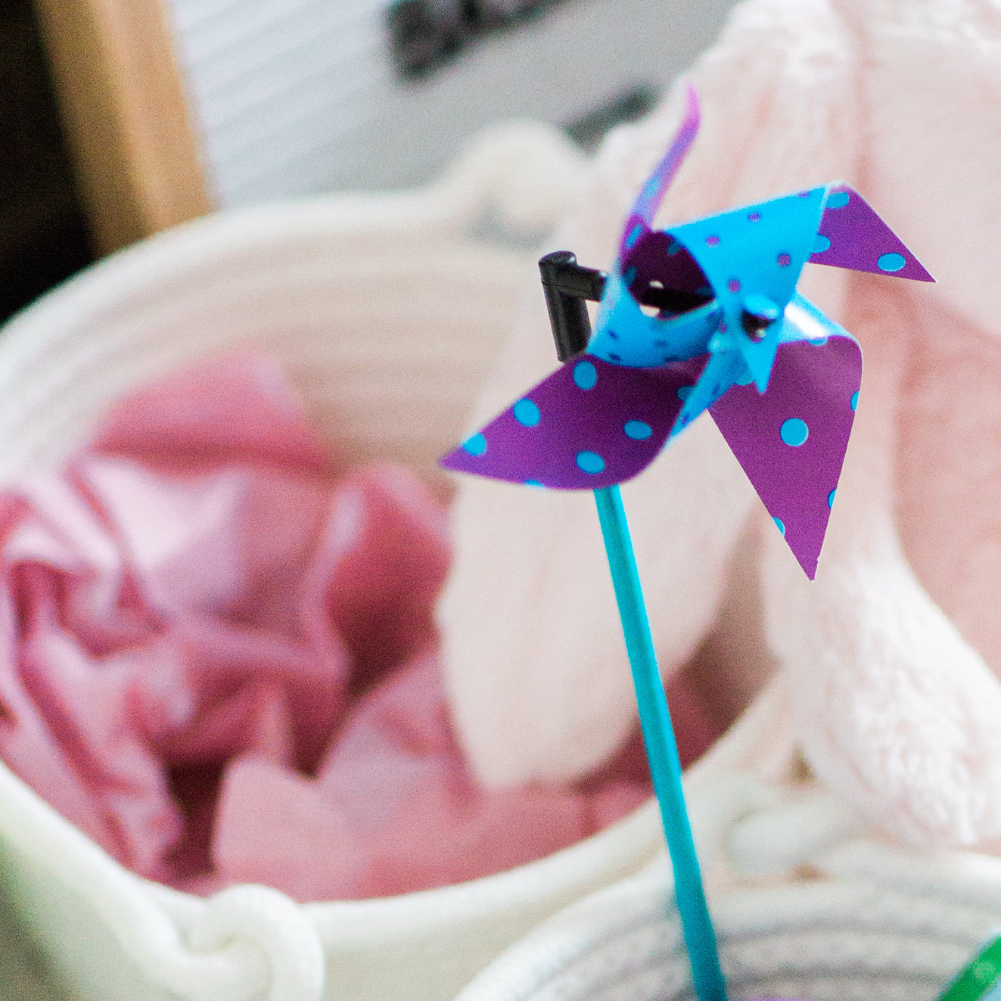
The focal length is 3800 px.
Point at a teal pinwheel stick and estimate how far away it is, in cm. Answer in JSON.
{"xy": [641, 648], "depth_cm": 76.8}
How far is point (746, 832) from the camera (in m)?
0.811
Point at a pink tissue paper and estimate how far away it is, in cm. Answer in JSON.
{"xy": [247, 659], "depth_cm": 91.5}
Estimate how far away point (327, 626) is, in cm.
92.6
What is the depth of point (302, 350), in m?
0.956
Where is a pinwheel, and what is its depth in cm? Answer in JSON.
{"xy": [685, 368], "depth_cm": 72.5}
